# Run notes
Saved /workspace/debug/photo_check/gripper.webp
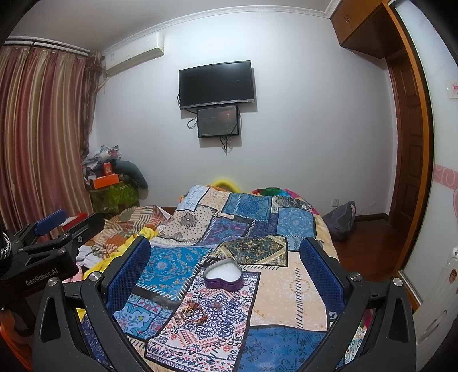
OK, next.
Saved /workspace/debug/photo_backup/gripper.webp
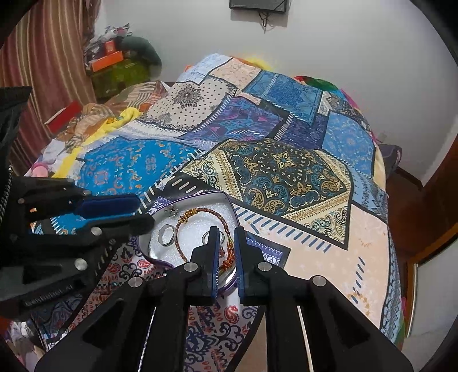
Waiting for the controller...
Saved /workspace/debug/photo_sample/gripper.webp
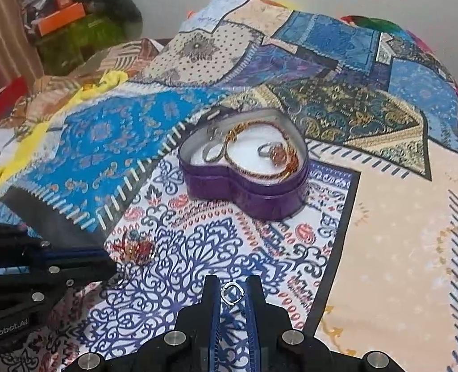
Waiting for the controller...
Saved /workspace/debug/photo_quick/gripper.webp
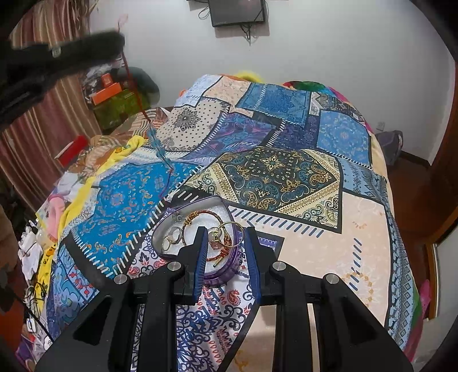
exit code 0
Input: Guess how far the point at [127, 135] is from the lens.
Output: 0.96 m
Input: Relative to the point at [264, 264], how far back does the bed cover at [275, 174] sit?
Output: 0.18 m
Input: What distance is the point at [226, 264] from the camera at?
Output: 0.16 m
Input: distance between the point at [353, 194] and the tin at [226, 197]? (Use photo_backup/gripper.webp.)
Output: 0.20 m
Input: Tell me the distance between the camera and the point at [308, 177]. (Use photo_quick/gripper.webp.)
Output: 0.25 m
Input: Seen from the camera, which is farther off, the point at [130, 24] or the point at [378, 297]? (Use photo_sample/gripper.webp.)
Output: The point at [130, 24]
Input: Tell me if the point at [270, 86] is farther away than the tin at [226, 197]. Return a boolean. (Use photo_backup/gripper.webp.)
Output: True
